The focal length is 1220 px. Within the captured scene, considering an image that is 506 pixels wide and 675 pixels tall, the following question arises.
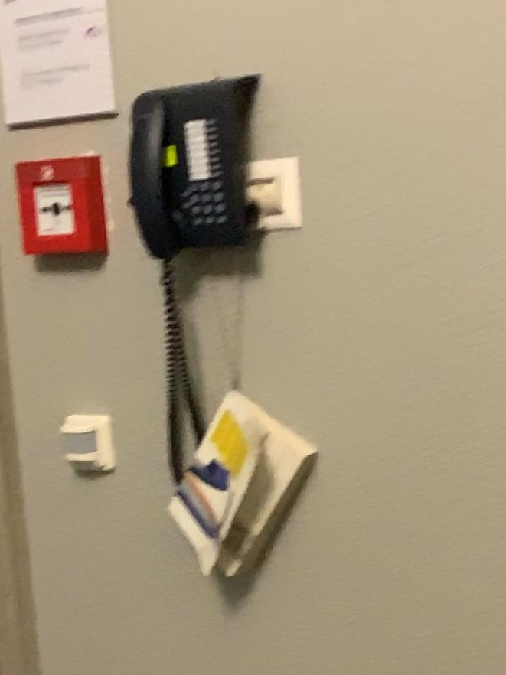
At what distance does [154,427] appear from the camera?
174cm

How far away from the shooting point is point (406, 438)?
151 cm

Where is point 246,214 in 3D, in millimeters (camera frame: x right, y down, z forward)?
(-8, -158, 1586)

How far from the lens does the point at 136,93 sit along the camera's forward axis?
65.9 inches

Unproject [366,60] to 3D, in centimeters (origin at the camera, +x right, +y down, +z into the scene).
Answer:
(14, -33, 148)

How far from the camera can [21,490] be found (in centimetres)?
191

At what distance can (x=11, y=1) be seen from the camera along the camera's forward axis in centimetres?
180

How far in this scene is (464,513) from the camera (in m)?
1.47

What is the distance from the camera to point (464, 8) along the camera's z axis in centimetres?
140

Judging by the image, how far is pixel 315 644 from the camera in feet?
5.33

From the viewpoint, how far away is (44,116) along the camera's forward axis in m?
1.78

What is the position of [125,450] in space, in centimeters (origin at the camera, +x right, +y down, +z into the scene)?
(-19, 16, 178)
